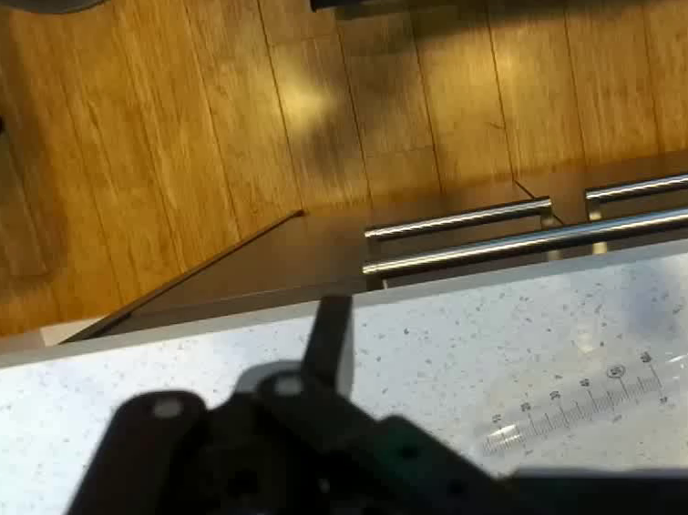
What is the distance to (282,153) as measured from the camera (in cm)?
134.8

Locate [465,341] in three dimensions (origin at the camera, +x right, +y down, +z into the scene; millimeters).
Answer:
(70, 49, 381)

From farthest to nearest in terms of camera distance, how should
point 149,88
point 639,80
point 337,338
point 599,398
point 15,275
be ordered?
point 15,275
point 149,88
point 639,80
point 599,398
point 337,338

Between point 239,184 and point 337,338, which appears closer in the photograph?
point 337,338

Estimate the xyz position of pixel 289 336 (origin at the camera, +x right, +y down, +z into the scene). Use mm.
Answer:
(-31, 46, 397)

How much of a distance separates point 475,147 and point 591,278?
95.6cm

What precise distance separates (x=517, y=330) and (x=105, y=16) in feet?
4.054

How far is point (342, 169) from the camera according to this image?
1.334 metres

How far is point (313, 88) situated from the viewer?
4.309ft

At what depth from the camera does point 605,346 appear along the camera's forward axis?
0.369 metres

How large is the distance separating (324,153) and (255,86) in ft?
0.609

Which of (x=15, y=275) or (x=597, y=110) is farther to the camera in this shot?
(x=15, y=275)

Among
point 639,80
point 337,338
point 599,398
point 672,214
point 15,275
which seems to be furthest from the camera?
point 15,275

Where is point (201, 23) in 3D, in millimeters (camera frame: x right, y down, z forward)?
(-271, -454, 1322)

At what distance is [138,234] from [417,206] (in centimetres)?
58.0

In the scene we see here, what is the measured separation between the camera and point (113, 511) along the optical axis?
0.293 ft

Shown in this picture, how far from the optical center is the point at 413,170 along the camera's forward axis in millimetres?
1312

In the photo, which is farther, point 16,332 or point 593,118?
point 16,332

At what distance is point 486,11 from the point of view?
1.233 metres

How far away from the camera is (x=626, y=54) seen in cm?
120.9

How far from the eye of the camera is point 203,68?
134.0 centimetres

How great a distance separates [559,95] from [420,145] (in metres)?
0.280

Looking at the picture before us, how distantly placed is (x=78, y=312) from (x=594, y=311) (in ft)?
4.340
